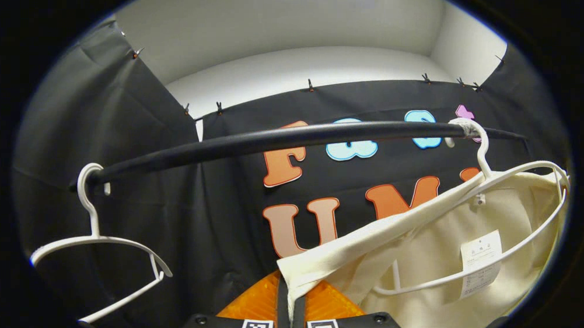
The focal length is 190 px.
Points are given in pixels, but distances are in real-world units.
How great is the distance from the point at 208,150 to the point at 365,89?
104.3cm

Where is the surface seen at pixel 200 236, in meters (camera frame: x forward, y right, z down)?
(0.635, -0.373, 0.325)

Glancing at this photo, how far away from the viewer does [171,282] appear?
0.379 meters

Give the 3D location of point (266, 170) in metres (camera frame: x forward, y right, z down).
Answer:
(0.805, -0.109, 0.034)

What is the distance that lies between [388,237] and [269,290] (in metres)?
0.100

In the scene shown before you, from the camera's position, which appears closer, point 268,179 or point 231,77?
point 268,179

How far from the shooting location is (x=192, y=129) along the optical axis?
38.61 inches

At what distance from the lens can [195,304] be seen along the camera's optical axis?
40.4cm

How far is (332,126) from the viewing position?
0.467ft

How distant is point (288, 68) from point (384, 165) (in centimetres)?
155.6

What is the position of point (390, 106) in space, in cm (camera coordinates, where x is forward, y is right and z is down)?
(82.6, 50.1, -34.7)

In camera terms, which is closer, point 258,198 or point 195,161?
point 195,161

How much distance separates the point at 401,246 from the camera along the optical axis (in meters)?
0.132

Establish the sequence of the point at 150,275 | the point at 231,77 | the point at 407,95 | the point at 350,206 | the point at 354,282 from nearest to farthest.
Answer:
the point at 354,282 → the point at 150,275 → the point at 350,206 → the point at 407,95 → the point at 231,77

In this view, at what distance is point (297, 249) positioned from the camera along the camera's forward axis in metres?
0.668

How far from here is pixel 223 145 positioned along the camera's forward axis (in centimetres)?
13.3

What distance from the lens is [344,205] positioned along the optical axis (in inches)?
26.69

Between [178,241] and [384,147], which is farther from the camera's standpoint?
[384,147]

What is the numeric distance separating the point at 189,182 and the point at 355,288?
809 mm

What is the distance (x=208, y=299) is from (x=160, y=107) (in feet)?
3.069

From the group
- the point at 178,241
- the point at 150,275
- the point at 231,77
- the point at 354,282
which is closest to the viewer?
the point at 354,282

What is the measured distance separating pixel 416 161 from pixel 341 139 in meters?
0.738

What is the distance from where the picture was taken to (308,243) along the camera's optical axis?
666 millimetres
